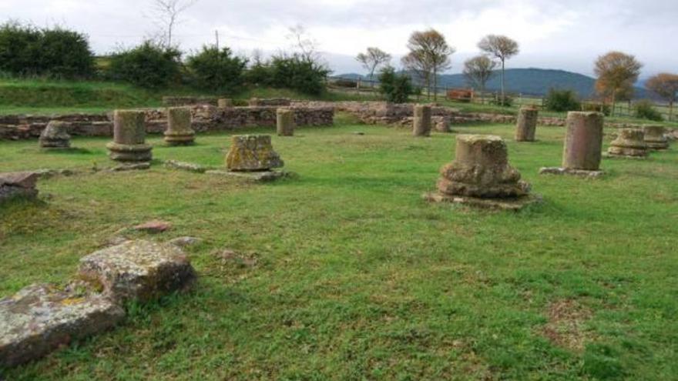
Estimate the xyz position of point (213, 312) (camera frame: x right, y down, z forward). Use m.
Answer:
(-0.93, 0.91, 4.46)

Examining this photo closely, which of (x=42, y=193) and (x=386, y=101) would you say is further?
(x=386, y=101)

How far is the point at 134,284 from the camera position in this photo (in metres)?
4.41

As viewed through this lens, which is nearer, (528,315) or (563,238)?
(528,315)

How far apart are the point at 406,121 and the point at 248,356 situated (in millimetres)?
22725

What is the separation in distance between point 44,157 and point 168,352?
11.4m

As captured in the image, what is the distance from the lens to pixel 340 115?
28.6 metres

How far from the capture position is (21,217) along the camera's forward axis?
7.03 metres

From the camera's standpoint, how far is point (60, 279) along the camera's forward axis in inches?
203

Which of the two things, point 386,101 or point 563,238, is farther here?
point 386,101

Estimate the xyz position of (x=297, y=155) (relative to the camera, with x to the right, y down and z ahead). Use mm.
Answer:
(-1009, -833, 14508)

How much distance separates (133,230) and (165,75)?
2701 cm

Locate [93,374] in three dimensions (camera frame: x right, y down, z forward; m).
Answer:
(-1.52, 1.14, 3.74)

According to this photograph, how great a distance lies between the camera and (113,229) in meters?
6.78

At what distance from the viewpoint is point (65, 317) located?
4027mm

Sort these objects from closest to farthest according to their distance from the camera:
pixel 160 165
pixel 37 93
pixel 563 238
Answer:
pixel 563 238 → pixel 160 165 → pixel 37 93

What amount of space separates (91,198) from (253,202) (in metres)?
2.42

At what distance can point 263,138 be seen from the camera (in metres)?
10.7

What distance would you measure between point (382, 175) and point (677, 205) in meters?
4.82

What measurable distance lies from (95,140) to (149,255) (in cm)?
1477

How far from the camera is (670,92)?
4969 centimetres

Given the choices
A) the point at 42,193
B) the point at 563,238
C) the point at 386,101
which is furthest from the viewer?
the point at 386,101

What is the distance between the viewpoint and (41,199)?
26.0ft
